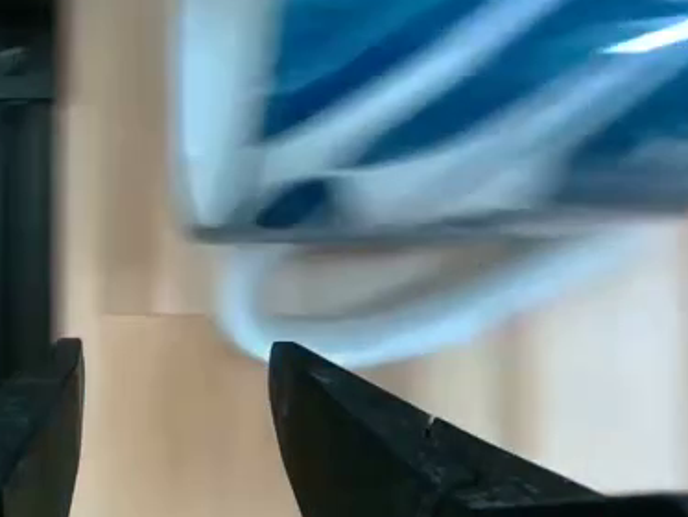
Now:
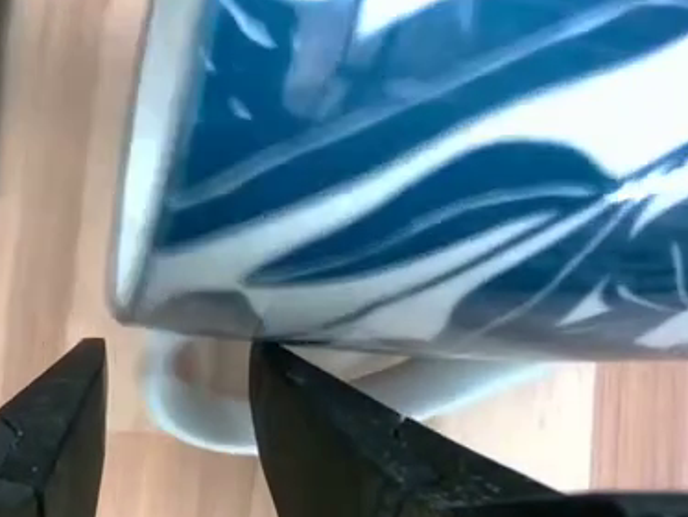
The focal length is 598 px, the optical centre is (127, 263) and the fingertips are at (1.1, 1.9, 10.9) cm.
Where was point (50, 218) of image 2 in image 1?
[130, 122]
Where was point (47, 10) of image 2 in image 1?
out of view
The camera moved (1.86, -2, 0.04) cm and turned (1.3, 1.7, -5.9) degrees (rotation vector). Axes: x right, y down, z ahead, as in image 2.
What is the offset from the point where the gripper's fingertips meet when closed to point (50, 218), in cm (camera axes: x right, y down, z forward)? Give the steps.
Match in image 1: (130, 122)
Lens distortion: small
Without the rotation = (130, 122) rotated by (-1.3, -1.7, 5.9) degrees = (126, 136)
Parallax in y = 136 - 218 = -82 px
Pixels from centre = 136 - 263 = -127 px
Depth = (focal length · move down - pixels from centre · move ahead) / parallax = (598 · (-2) - (-127) · 0.04) / (-82) = (-1196 - (-5.08)) / (-82) = -1190.92 / (-82) = 14.5 cm
Right of the camera = (x - centre x) · depth / focal length = (50 - 127) · 14.5 / 598 = -1.9 cm
Down from the camera = (y - centre y) · depth / focal length = (218 - 263) · 14.5 / 598 = -1.1 cm
Offset = (right, down, depth) - fingertips = (-1.9, -1.1, 14.5) - (1.1, 1.9, 10.9) = (-3.0, -3.0, 3.6) cm
Would the fingertips close on that exact spot? no
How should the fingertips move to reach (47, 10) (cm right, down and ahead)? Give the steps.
Match in image 1: out of view, so can't triangulate
Depth by eye ≈ 14.8 cm
Right of the camera = (x - centre x) · depth / focal length = (47 - 127) · 14.8 / 598 = -2.0 cm
Down from the camera = (y - centre y) · depth / focal length = (10 - 263) · 14.8 / 598 = -6.3 cm
Offset = (right, down, depth) - fingertips = (-2.0, -6.3, 14.8) - (1.1, 1.9, 10.9) = (-3.1, -8.2, 3.9) cm
Would the fingertips close on that exact spot? no
